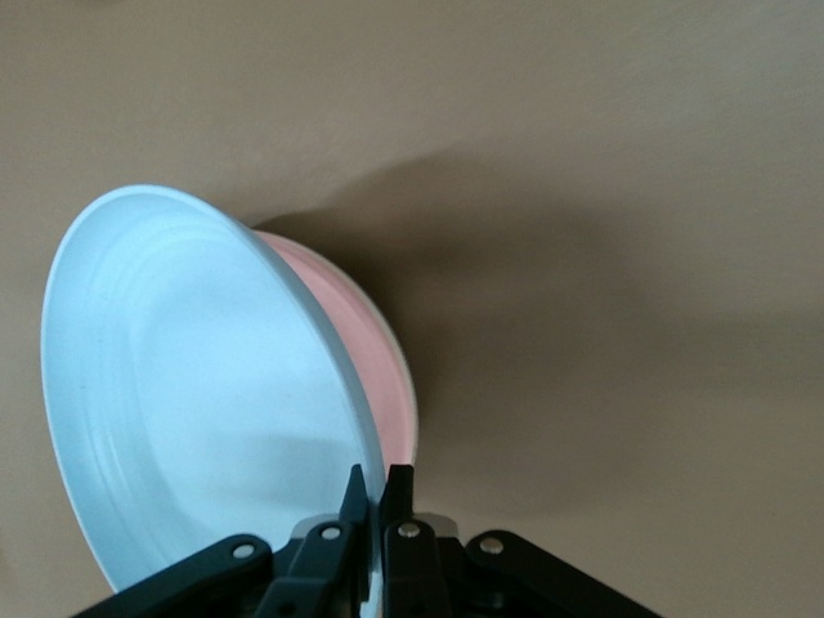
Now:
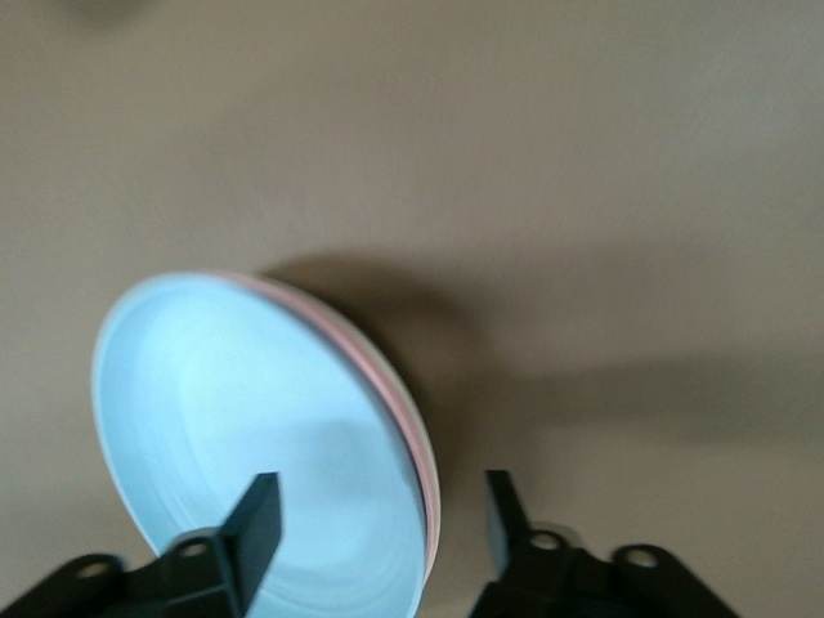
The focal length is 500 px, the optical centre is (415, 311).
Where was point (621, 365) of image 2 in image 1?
[562, 300]
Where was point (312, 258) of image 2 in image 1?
[307, 210]
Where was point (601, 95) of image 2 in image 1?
[551, 75]
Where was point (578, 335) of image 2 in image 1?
[529, 276]
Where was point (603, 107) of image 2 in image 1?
[551, 85]
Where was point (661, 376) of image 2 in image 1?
[593, 309]
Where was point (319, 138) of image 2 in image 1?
[313, 104]
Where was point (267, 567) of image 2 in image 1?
on the gripper
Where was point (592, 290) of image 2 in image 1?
[541, 238]
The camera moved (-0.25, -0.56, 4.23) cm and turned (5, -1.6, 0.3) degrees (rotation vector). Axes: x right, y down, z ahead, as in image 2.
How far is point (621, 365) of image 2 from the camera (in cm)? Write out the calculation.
Same point in image 1: (562, 300)
Lens distortion: small
With the camera's turn undone = (562, 300) rotated by (-5, 1.6, -0.3) degrees = (578, 343)
Parallax in x = 578 - 621 = -43 px
Pixels from centre = 578 - 415 = 163 px
Depth = (focal length * move right - pixels from centre * move ahead) / parallax = (500 * (-0.25) - 163 * 4.23) / (-43) = (-125 - 689.49) / (-43) = -814.49 / (-43) = 18.9 cm
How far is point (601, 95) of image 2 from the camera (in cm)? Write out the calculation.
Same point in image 1: (551, 75)
Lens distortion: small
With the camera's turn undone = (551, 75) rotated by (-5, 1.6, -0.3) degrees = (560, 124)
Parallax in x = 560 - 601 = -41 px
Pixels from centre = 560 - 415 = 145 px
Depth = (focal length * move right - pixels from centre * move ahead) / parallax = (500 * (-0.25) - 145 * 4.23) / (-41) = (-125 - 613.35) / (-41) = -738.35 / (-41) = 18.0 cm
